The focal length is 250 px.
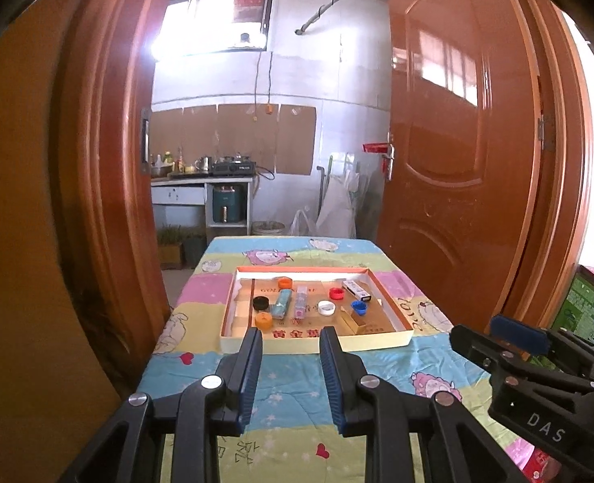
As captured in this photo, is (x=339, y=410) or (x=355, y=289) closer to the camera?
(x=339, y=410)

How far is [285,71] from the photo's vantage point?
6.368 ft

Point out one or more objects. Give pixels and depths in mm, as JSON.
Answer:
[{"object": "orange cap", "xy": [264, 320], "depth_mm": 389}, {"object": "cartoon-print cloth", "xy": [295, 452], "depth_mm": 190}, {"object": "shallow cardboard tray", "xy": [377, 343], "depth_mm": 347}, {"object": "white box", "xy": [357, 291], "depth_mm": 490}]

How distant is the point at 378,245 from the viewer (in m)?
1.305

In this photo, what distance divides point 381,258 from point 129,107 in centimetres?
70.7

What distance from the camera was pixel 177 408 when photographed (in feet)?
0.201

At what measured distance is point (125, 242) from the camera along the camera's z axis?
271 mm

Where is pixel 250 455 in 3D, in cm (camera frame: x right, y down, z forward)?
(-4.7, 21.5, 18.0)

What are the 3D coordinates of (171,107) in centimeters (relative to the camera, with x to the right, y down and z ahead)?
(-117.0, -131.9, 191.8)

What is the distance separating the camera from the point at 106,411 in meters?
0.173

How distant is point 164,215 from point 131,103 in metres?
2.015

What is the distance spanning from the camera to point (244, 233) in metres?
1.976

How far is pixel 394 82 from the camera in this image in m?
1.023

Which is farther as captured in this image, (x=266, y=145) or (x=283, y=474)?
(x=266, y=145)

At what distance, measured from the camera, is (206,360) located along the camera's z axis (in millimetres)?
305

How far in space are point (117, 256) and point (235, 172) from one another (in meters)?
1.559

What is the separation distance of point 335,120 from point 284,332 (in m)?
2.227

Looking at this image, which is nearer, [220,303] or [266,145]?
[220,303]
